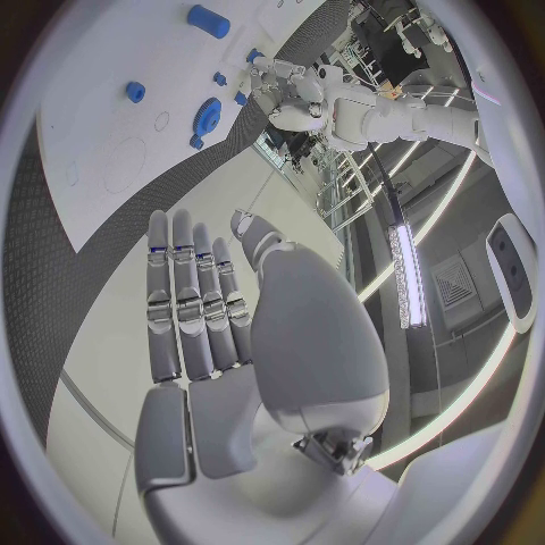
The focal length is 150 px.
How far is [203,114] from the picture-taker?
0.605 feet

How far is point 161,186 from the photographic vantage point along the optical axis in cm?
24.5

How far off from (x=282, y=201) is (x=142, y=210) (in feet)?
4.630

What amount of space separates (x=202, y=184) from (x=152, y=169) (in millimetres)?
1130

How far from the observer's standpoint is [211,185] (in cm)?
119.1

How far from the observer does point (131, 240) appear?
0.790 feet

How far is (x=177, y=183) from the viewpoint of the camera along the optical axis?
303mm

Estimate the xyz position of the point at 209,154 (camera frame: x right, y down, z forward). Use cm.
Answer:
(-15.8, -26.0, 35.6)

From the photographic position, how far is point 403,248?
51.2 cm

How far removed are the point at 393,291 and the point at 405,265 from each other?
2061 mm

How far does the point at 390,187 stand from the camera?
58.5 centimetres

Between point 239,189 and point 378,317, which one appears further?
point 378,317

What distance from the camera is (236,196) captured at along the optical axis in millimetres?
1300

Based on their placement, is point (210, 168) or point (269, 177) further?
point (269, 177)

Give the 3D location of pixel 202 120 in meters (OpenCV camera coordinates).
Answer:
(-0.107, -0.203, 0.194)

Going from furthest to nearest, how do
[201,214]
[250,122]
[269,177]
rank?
1. [269,177]
2. [201,214]
3. [250,122]

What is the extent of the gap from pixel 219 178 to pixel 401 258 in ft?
4.493

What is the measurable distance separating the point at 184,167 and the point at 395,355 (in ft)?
8.842

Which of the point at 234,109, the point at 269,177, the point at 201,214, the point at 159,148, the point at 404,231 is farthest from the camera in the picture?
the point at 269,177

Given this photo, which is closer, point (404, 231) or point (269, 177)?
point (404, 231)

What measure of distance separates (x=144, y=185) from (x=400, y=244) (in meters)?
0.856

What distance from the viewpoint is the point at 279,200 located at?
58.35 inches

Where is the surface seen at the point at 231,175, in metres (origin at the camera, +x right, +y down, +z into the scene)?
(-0.330, -0.713, 1.267)
